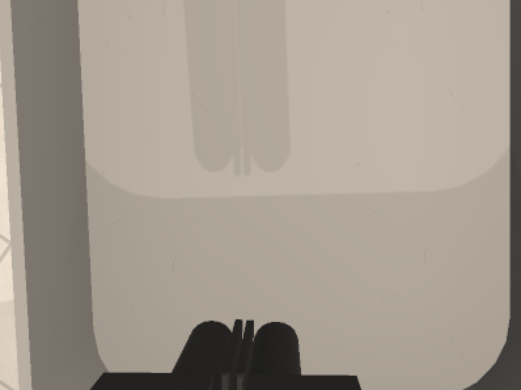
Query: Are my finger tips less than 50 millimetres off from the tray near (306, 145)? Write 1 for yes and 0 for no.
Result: 0
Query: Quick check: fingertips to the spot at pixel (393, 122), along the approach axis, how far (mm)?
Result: around 27 millimetres
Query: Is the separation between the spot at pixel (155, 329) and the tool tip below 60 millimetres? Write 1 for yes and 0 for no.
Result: 1
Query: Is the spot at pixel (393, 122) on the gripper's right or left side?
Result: right
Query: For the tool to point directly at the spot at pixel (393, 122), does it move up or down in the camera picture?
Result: up
